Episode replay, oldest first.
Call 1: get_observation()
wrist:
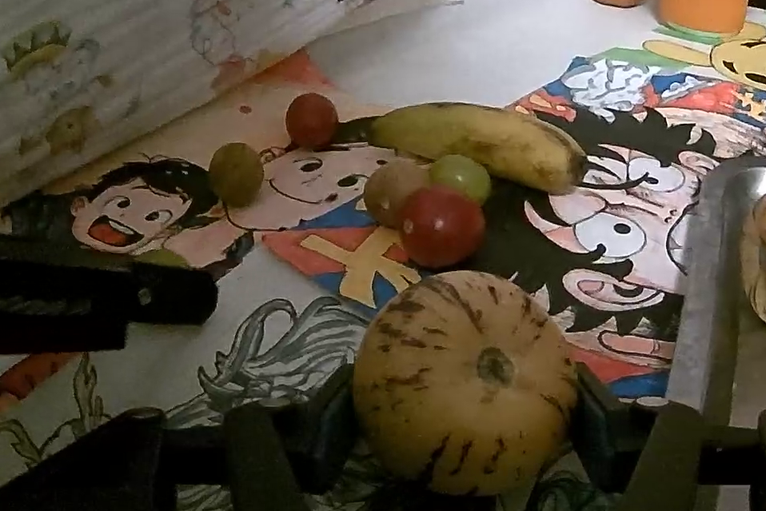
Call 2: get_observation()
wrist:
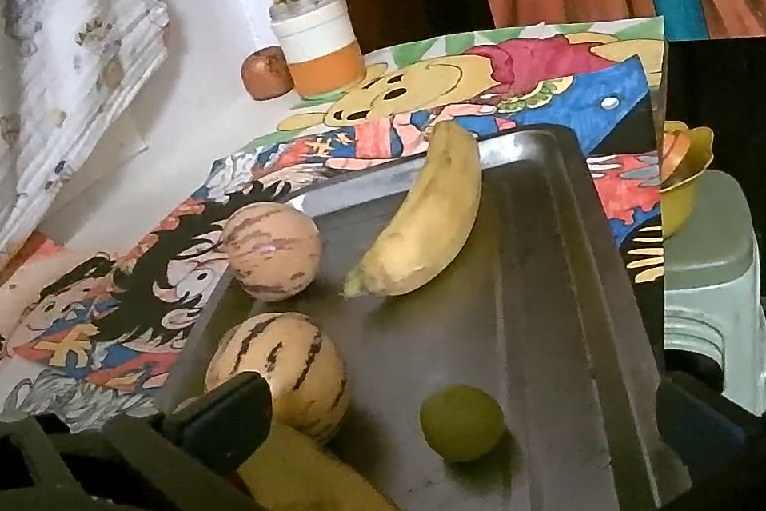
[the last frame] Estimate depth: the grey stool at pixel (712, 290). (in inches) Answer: The camera is separated from the grey stool at pixel (712, 290) by 25.7 inches.
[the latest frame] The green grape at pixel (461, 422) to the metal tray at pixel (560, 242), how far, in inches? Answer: Measured point to point, the green grape at pixel (461, 422) and the metal tray at pixel (560, 242) are 4.6 inches apart.
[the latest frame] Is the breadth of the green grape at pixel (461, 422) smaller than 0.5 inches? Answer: no
